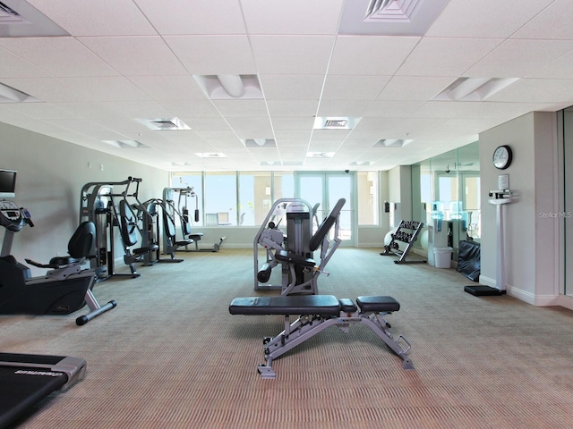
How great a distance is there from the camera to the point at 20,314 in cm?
318

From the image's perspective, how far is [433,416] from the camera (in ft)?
5.34

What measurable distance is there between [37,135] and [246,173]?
5.05 meters

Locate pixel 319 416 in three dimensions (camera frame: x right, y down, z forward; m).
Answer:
(0.19, 1.20, 1.64)

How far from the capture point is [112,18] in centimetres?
171

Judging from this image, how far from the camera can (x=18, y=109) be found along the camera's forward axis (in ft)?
10.4

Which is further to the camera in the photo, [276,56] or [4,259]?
[4,259]

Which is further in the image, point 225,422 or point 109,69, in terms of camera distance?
point 109,69

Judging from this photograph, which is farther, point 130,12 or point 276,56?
point 276,56

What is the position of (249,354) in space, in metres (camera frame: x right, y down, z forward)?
(-0.31, 1.17, 2.33)

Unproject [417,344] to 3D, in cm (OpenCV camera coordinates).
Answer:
(116, 115, 245)

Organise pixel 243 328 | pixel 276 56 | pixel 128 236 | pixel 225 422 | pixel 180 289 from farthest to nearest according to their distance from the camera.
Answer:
pixel 128 236, pixel 180 289, pixel 243 328, pixel 276 56, pixel 225 422

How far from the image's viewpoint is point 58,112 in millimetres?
3293

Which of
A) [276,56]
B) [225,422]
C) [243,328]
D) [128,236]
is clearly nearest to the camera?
[225,422]

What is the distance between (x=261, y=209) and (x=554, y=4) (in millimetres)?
7456

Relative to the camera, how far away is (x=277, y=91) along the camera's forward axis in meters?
2.74

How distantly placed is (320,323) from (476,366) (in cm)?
120

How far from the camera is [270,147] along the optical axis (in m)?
5.29

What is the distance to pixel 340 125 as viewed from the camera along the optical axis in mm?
4012

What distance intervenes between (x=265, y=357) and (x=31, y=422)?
1.44m

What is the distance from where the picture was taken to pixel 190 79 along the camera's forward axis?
2.50m

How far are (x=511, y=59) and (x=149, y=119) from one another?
3790 millimetres

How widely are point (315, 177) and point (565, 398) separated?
7.14 meters
